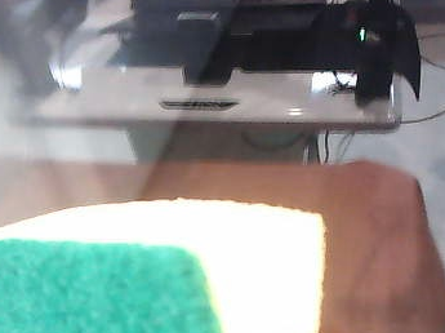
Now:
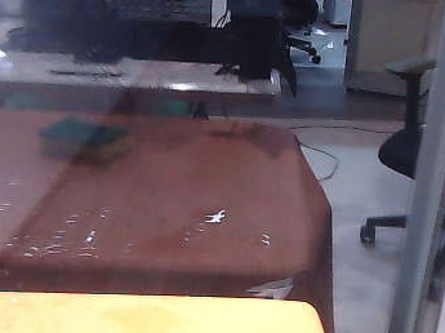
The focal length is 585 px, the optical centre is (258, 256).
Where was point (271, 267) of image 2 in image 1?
out of view
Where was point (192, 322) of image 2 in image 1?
out of view
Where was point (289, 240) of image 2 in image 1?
out of view
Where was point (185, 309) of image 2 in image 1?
out of view
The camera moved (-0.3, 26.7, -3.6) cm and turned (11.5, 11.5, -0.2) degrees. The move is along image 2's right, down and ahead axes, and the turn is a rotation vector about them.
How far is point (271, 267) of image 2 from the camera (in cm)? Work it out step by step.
Match in image 1: out of view, so can't triangulate
Depth by eye ≈ 57.7 cm
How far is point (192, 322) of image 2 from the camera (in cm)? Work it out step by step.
Match in image 1: out of view, so can't triangulate
Depth by eye ≈ 48.5 cm
